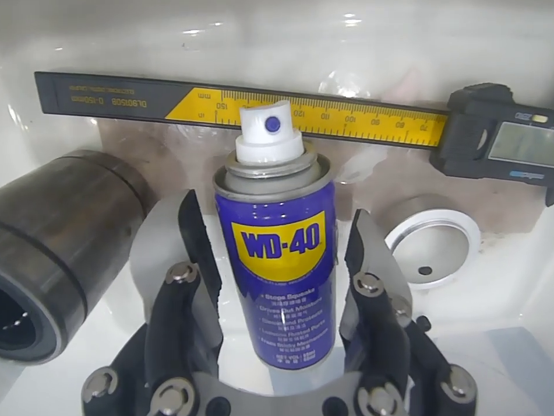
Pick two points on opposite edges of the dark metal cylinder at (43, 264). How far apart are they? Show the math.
Physical size ≈ 5.0 cm
Edges: (0, 188), (79, 328)
Apparent size = √((79 - 0)² + (328 - 188)²) = 161 px
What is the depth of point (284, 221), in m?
0.091
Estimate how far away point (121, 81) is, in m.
0.104
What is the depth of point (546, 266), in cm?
15.7
